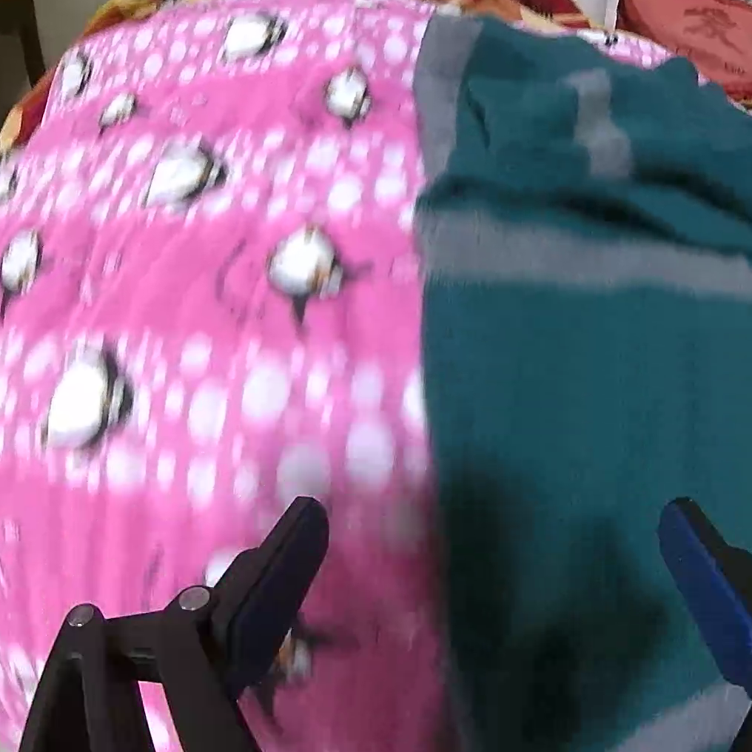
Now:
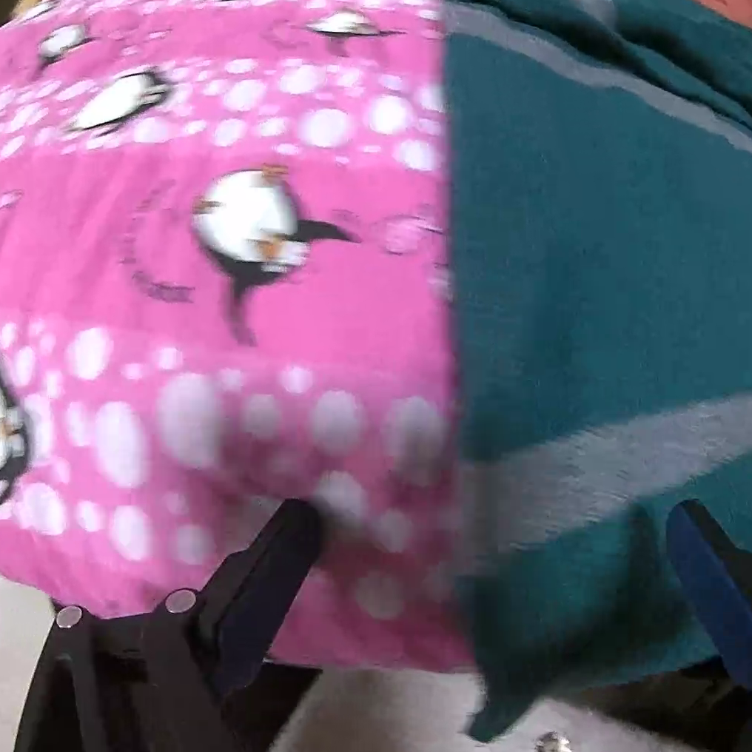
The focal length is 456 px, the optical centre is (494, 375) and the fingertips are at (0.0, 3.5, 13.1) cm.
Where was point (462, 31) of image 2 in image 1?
[440, 270]
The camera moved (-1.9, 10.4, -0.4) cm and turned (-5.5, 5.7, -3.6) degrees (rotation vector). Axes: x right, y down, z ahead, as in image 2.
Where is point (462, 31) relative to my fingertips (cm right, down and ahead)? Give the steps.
Same point in image 1: (440, 270)
Lens distortion: too large to triangulate
Estimated depth ≈ 17.0 cm
Right of the camera ≈ -1.5 cm
Down from the camera ≈ -16.3 cm
Offset = (right, down, depth) − fingertips = (-1.5, -16.3, 17.0) − (0.0, 3.5, 13.1) = (-1.5, -19.8, 3.9) cm
If I closed now, would that point be between the fingertips? no
